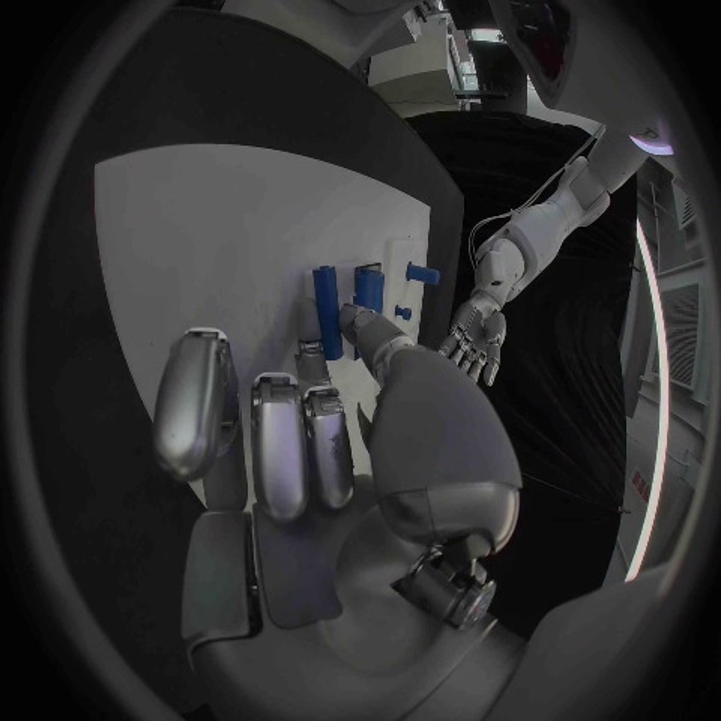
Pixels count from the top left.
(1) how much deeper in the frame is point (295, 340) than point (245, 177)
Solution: 59 millimetres
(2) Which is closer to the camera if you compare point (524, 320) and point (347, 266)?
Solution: Point (347, 266)
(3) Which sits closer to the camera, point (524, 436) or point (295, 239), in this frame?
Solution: Point (295, 239)
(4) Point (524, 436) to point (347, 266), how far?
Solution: 1047 millimetres
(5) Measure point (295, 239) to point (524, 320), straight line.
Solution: 1057 millimetres
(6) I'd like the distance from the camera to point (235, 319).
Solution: 103 millimetres
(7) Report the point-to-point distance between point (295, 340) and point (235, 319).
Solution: 48 millimetres
